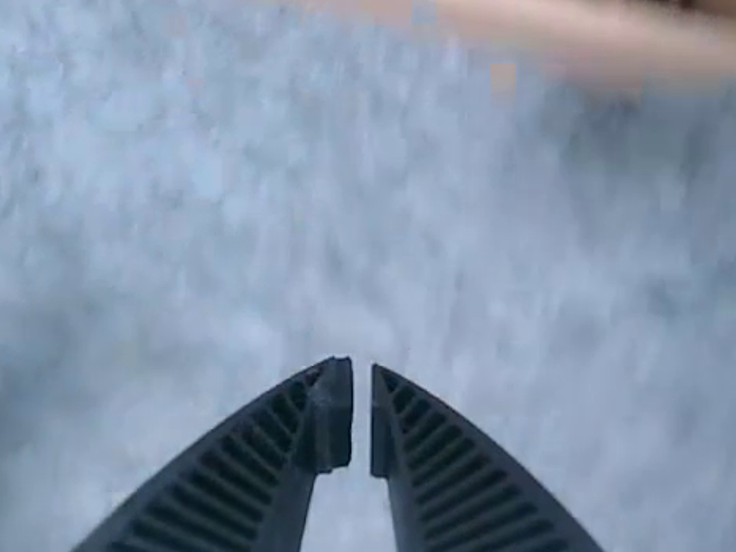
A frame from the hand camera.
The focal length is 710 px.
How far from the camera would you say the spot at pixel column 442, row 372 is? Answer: 22.6 cm
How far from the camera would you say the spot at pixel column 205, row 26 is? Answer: 21.2 cm
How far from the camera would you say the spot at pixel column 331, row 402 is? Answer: 11.8 cm
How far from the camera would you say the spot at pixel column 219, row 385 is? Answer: 23.0 cm
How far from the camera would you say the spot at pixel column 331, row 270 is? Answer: 22.1 cm
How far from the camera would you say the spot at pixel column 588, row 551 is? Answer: 8.6 cm
